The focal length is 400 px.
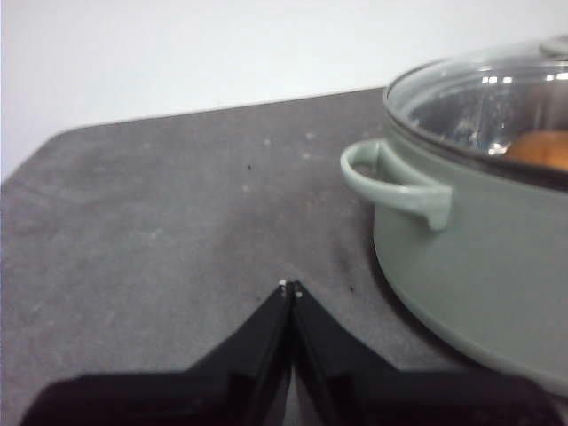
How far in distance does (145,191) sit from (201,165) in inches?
3.28

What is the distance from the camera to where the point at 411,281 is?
0.807 feet

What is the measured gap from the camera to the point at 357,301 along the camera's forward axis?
0.998ft

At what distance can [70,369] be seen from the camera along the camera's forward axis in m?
0.279

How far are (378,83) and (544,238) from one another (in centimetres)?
65.1

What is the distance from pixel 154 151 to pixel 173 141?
37 mm

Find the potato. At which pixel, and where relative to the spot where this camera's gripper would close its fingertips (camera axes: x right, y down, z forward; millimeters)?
(541, 148), offset (165, -70, 133)

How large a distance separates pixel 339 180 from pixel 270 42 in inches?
14.49

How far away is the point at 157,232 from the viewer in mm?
412

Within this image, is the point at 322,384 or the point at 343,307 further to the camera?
the point at 343,307

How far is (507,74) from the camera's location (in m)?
0.316

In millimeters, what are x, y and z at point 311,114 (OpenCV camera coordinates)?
(33, -163, 659)

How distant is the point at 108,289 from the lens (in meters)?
0.345

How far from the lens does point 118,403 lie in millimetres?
53

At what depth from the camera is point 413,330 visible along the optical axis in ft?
0.905

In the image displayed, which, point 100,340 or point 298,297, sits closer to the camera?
point 298,297

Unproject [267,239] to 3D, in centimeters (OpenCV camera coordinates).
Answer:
(-2.2, 2.4, 38.3)

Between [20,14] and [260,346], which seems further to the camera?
[20,14]
